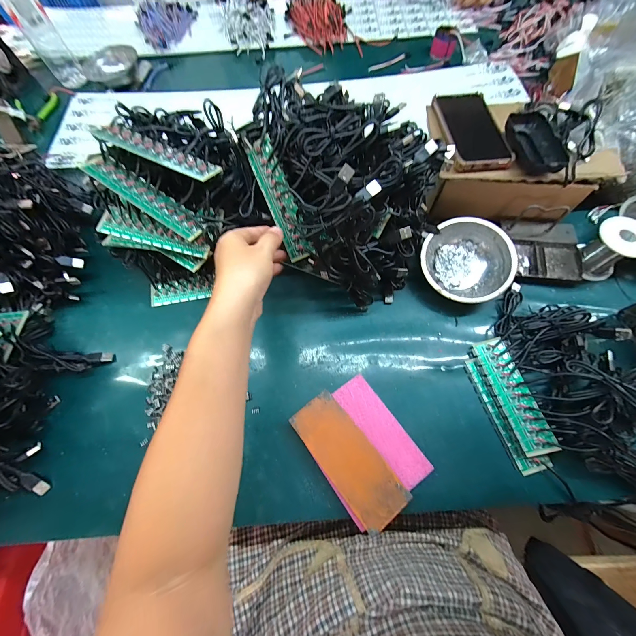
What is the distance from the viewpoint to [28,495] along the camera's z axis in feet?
1.10

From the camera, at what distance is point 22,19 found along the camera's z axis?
55.5cm

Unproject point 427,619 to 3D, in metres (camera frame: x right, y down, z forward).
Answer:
(0.111, 0.306, 0.280)

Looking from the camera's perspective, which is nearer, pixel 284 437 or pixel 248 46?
pixel 284 437

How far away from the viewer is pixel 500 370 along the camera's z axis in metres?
0.36

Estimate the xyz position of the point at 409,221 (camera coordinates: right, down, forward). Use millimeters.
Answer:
(112, -118, 340)

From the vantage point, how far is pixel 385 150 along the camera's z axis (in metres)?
0.30

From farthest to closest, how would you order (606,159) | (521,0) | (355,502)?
(521,0)
(606,159)
(355,502)

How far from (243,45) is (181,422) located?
923mm

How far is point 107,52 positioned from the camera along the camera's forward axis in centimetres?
65.9

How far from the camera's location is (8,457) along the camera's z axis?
0.33 m

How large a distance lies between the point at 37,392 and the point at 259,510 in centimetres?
33.7

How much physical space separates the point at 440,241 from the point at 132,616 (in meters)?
0.51

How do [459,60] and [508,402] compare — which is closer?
[508,402]

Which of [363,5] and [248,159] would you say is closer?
[248,159]

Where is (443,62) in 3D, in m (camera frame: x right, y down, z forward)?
(0.299, -0.608, 0.657)

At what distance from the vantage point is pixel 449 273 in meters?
0.43

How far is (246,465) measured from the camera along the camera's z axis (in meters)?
0.34

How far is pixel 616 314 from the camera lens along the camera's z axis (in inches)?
15.72

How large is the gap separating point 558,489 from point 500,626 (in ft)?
0.51

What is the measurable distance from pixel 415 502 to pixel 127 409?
0.39m

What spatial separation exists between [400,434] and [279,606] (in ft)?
0.88

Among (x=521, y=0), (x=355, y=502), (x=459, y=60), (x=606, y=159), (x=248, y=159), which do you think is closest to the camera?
(x=355, y=502)
